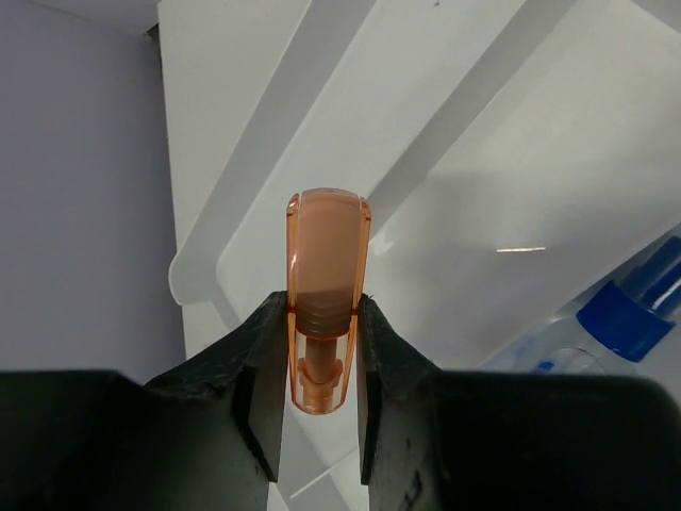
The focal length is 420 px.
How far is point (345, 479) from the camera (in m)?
0.241
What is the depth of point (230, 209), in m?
0.264
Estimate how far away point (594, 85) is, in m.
0.147
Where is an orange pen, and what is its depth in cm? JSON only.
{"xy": [327, 218], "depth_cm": 12.8}
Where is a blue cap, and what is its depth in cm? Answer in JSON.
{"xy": [628, 316], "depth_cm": 12.9}
